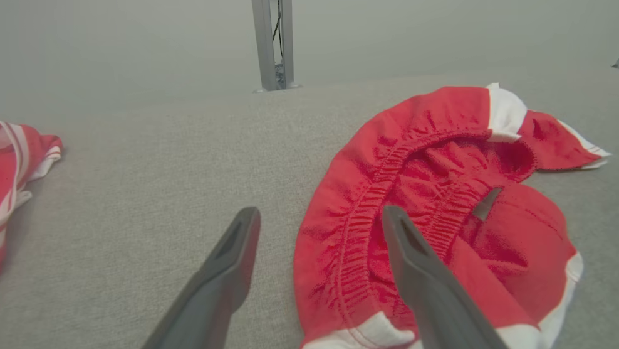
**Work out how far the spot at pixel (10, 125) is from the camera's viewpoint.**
9.8 in

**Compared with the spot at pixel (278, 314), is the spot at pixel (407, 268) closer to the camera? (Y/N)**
Y

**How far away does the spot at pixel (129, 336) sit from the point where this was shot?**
6.0 in

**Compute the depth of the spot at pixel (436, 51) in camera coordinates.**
27.4 in

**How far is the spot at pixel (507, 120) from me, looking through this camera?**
8.4 in

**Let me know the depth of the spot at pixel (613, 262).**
7.0 in

